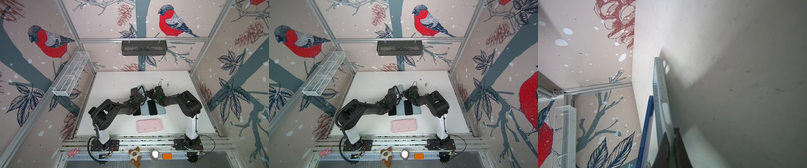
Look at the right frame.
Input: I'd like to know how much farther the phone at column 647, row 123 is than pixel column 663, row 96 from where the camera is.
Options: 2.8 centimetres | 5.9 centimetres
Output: 5.9 centimetres
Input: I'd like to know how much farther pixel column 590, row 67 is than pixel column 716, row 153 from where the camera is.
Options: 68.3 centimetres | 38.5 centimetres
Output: 38.5 centimetres
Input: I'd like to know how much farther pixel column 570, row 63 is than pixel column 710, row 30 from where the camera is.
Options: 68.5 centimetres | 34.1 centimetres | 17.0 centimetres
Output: 34.1 centimetres
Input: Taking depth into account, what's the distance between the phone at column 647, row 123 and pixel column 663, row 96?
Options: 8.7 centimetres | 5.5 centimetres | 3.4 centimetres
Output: 8.7 centimetres
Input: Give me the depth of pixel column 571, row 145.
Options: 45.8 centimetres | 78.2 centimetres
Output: 45.8 centimetres
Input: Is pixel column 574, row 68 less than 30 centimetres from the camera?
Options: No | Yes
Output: No
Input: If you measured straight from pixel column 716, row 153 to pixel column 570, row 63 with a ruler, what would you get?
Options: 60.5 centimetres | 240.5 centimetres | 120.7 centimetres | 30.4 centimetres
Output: 60.5 centimetres
